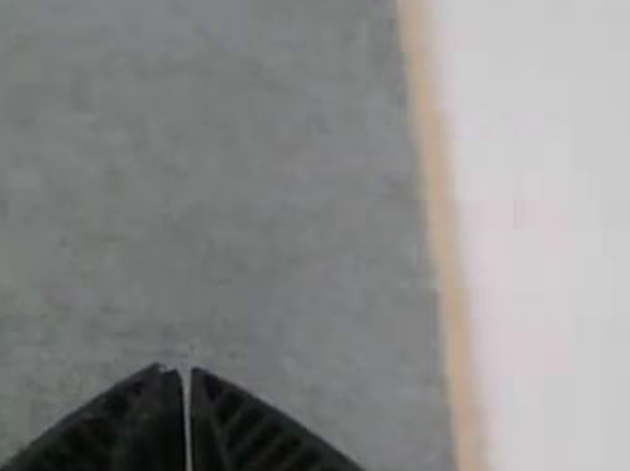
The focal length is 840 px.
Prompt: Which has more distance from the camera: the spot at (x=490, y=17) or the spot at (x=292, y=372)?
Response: It would be the spot at (x=490, y=17).

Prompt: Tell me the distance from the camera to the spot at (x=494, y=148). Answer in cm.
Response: Close to 50.7 cm.

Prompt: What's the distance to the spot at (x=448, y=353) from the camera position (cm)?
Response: It's roughly 47.3 cm from the lens.

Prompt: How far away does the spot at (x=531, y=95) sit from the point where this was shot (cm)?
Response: 49.6 cm or so.

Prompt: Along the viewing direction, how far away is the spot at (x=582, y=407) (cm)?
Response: I'd estimate 44.3 cm.

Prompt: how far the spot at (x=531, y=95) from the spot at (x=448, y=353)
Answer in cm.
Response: Roughly 15.5 cm in a straight line.

